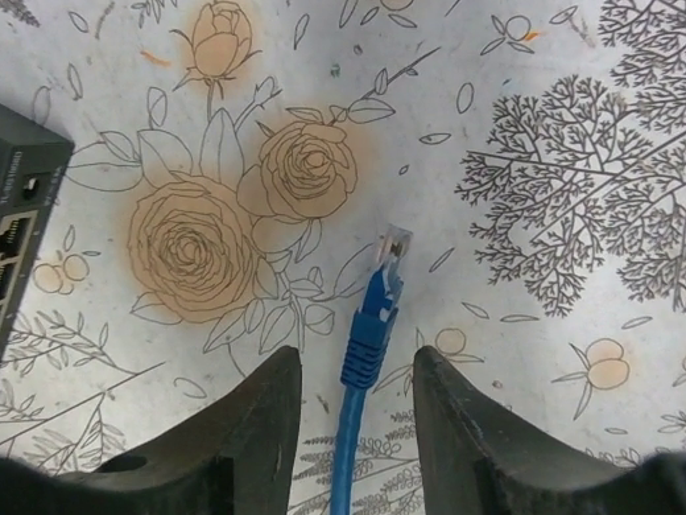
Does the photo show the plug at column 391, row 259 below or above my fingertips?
The plug at column 391, row 259 appears above the fingertips in the photo.

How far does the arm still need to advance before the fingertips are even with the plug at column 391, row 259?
The axial distance from the jaws to the plug at column 391, row 259 is 2.0 centimeters.

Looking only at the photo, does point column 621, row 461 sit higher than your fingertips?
No.

